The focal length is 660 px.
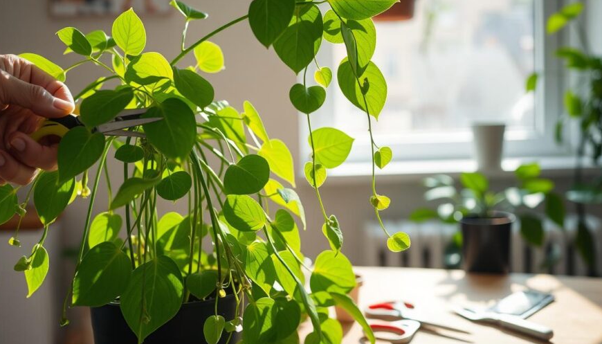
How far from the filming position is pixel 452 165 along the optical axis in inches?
104

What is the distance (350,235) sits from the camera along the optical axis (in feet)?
8.69

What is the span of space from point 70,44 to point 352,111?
2.18m

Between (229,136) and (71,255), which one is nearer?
(229,136)

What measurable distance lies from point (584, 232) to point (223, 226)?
195 centimetres

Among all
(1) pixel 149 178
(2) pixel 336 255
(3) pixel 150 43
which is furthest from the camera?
(3) pixel 150 43

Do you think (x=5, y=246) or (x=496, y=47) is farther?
(x=496, y=47)

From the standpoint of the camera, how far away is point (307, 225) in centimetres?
251

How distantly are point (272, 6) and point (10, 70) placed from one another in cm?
42

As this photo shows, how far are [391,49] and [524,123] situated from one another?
0.65m

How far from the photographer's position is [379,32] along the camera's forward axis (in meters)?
2.78

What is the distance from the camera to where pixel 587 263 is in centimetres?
233

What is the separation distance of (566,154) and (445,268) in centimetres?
83

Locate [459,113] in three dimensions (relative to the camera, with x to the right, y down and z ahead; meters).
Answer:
(0.68, -0.25, 2.83)

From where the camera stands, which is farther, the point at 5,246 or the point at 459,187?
the point at 459,187

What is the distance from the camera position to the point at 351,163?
9.12 feet

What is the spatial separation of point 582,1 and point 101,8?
194 centimetres

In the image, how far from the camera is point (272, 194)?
752 mm

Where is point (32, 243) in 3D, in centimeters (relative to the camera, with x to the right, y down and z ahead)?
(-88, 23, 213)

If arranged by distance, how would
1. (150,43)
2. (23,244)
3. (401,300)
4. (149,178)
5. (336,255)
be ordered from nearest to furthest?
(149,178) → (336,255) → (401,300) → (23,244) → (150,43)

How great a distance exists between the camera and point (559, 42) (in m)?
2.75

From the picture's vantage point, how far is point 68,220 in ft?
8.37

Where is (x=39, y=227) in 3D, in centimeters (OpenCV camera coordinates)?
(-85, 18, 211)
